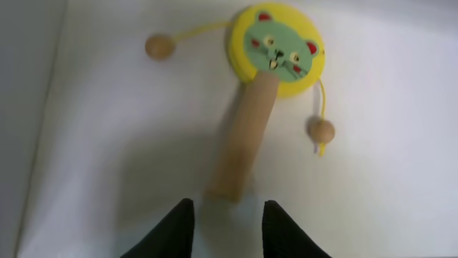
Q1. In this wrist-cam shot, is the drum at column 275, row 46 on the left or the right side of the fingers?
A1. right

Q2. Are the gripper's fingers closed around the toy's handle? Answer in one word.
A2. No

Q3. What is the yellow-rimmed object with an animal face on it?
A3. a toy rattle drum

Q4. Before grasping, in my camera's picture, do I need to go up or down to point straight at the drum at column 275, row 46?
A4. up

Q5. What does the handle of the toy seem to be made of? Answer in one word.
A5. Wood

